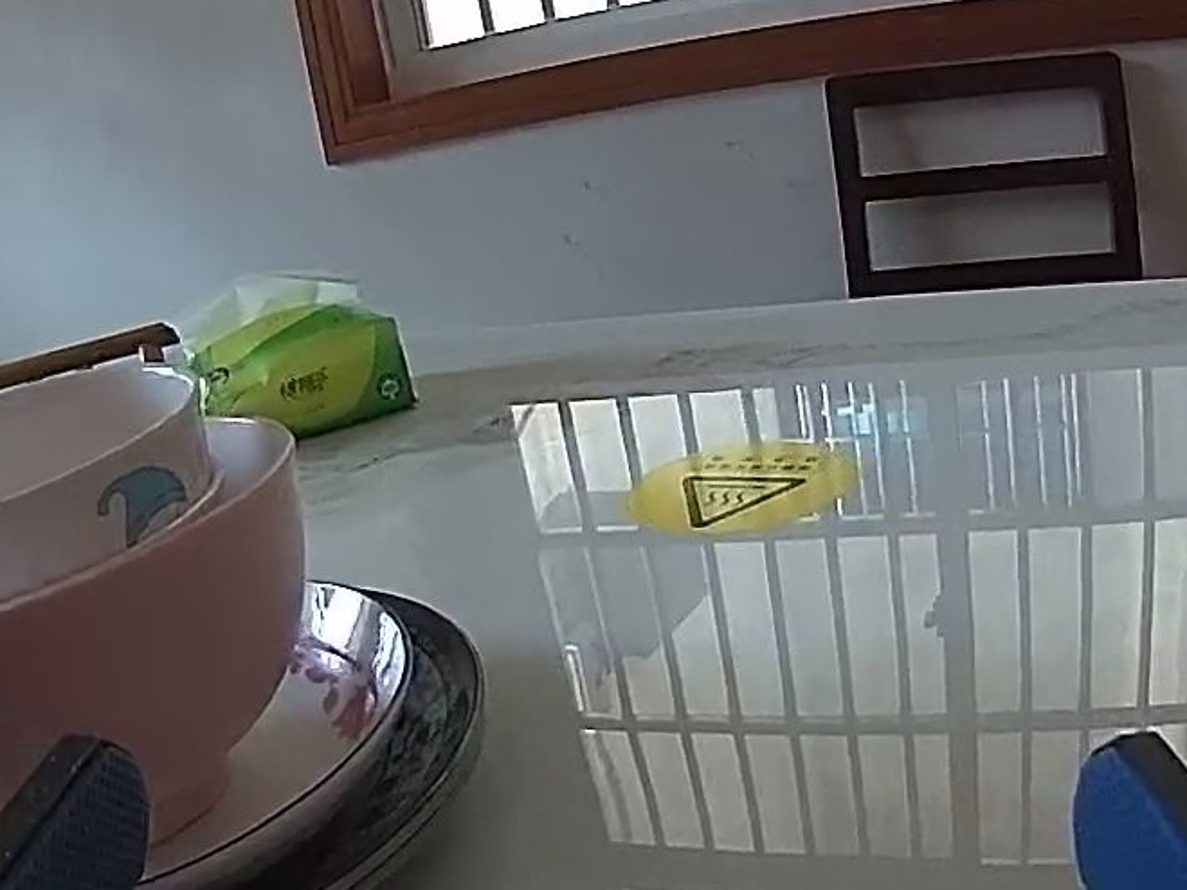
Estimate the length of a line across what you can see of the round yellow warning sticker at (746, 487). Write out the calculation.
True span ≈ 10.1 cm
Endpoints: (629, 511), (855, 466)
Span in pixels = √((855 − 629)² + (511 − 466)²) = 230 px
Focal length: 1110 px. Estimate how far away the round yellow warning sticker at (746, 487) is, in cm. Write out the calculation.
Distance from the camera = focal length × true span ÷ span in pixels = 1110 × 10.1 ÷ 230 = 48.7 cm
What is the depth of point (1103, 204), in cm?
117.1
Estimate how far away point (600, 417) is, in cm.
61.3
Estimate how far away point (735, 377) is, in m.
0.634
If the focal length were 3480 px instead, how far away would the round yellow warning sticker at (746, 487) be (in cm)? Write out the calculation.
Distance from the camera = focal length × true span ÷ span in pixels = 3480 × 10.1 ÷ 230 = 152.8 cm
